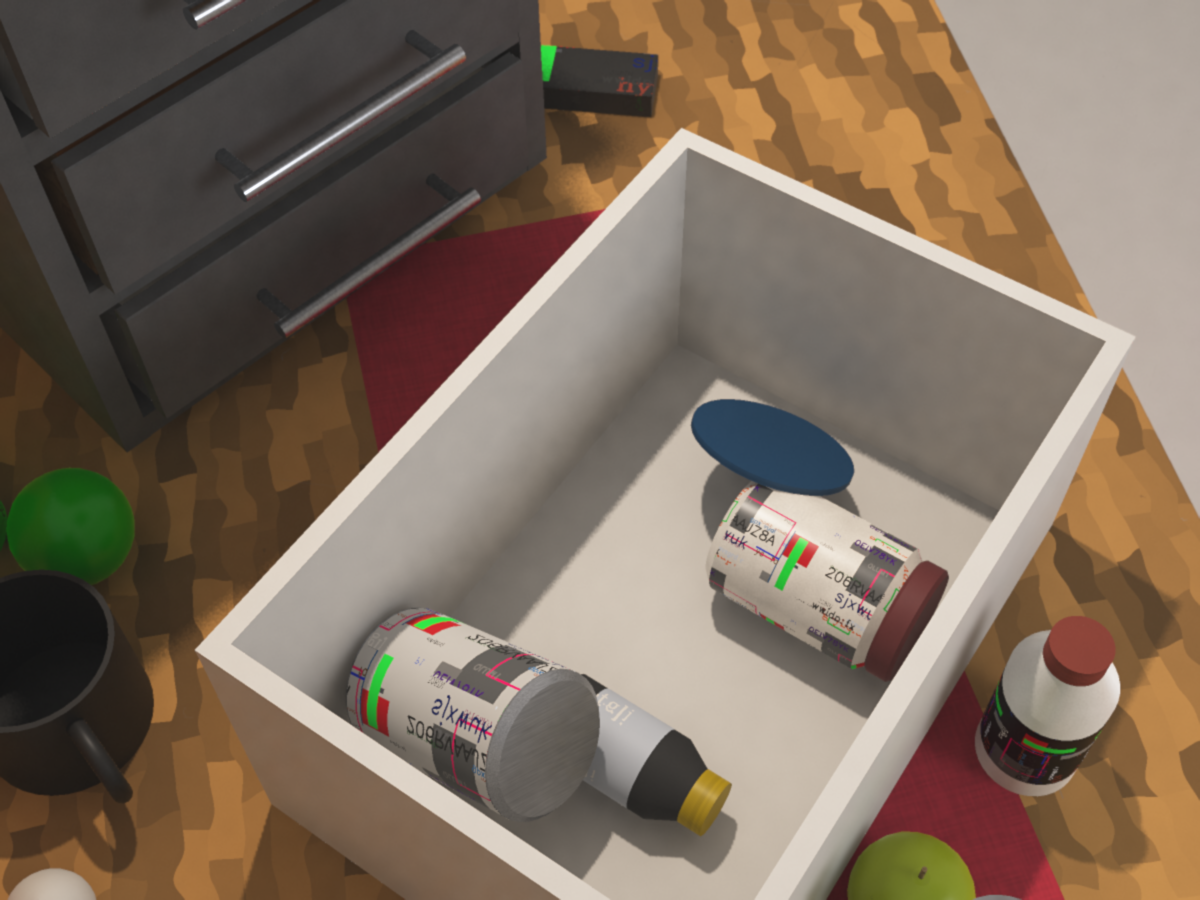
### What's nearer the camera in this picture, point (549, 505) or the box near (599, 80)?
It's point (549, 505).

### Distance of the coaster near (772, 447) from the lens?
Maybe 32.4 inches.

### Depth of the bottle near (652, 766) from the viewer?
The depth is 28.8 inches.

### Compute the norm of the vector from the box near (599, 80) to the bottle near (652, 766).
About 20.7 inches, straight-line.

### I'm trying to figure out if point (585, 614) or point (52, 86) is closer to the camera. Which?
The nearer one is point (52, 86).

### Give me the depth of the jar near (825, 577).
I'd estimate 30.1 inches.

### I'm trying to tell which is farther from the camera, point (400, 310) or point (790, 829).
Point (400, 310) is further.

